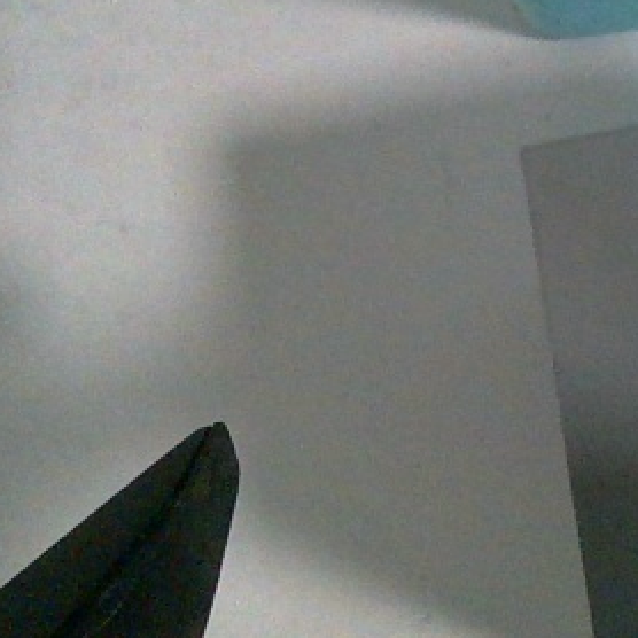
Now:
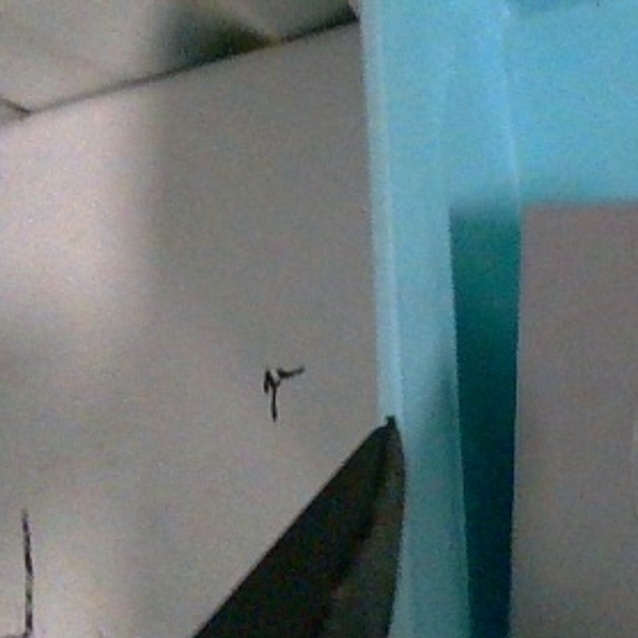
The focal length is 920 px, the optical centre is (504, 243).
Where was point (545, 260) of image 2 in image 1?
moved
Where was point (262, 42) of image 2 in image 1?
out of view
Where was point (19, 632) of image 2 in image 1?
out of view
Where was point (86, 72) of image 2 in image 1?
out of view
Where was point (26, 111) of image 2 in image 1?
out of view
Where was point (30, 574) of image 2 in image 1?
out of view
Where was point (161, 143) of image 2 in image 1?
out of view
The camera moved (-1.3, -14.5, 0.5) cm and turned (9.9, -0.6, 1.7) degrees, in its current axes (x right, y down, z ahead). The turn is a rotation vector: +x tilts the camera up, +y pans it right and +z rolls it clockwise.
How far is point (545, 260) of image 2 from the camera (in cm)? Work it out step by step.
Match in image 1: it moved, so can't triangulate
Depth ≈ 16.0 cm
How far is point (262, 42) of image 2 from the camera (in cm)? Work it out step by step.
Match in image 1: out of view, so can't triangulate
Depth ≈ 29.3 cm
